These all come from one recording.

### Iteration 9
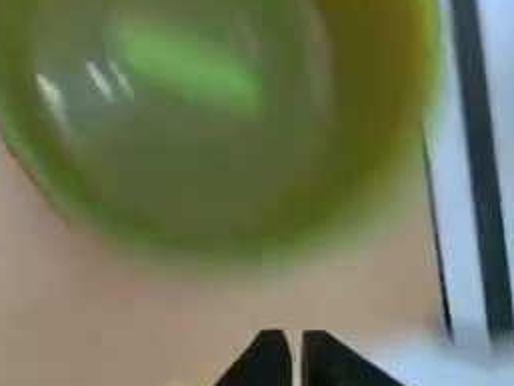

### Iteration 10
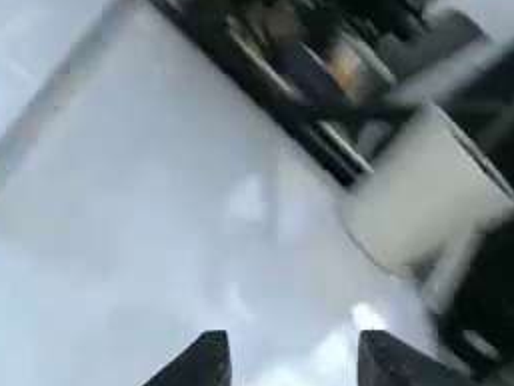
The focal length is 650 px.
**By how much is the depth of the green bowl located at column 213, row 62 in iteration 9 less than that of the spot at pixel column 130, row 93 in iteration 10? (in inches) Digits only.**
13.4

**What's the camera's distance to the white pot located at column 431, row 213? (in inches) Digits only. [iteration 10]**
26.3

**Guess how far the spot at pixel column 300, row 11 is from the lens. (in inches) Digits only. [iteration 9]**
9.2

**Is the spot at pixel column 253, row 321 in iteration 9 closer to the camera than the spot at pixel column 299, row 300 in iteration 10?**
yes

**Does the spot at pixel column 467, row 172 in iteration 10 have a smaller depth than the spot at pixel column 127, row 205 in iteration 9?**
no

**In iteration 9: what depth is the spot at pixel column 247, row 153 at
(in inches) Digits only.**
8.8

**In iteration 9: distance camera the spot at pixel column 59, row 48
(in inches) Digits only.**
8.0

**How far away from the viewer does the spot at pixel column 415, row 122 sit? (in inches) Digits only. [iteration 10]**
27.2

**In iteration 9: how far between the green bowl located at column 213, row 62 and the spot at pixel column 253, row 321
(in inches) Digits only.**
3.5

